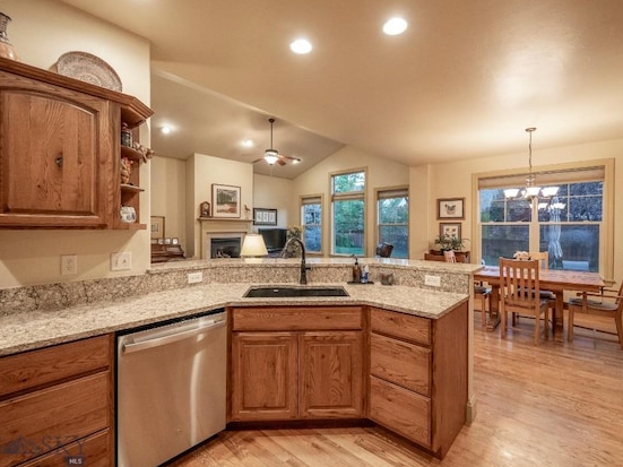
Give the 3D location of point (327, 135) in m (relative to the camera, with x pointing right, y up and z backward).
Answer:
(0.23, 1.42, -4.33)

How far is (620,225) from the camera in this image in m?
4.22

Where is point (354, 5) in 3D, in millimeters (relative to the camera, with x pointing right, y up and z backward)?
(252, 1334, -1752)

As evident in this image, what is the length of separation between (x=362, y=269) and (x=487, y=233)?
4089mm

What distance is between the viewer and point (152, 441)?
1553mm

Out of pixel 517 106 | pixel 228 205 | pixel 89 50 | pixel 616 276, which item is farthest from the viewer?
pixel 228 205

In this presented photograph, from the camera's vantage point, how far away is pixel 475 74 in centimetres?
248

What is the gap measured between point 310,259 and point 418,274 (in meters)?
0.95

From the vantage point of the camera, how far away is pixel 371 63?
238 centimetres

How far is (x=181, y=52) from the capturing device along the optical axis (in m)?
2.28

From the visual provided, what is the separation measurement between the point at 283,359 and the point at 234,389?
1.19 ft

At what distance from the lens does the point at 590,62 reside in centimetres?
228

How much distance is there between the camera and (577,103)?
9.92 ft

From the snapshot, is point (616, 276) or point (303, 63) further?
point (616, 276)

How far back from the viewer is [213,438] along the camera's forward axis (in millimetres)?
1893

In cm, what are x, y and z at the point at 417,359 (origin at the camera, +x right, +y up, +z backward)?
(60, -71, -169)

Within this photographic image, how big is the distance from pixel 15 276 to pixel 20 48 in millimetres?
1244

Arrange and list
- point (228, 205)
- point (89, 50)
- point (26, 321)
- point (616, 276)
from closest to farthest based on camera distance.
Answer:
1. point (26, 321)
2. point (89, 50)
3. point (616, 276)
4. point (228, 205)

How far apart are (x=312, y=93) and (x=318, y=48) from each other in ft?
2.53

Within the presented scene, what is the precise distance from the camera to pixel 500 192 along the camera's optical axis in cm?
527

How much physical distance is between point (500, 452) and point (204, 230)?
5657 millimetres

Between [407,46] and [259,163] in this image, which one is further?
[259,163]

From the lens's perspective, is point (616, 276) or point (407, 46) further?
point (616, 276)
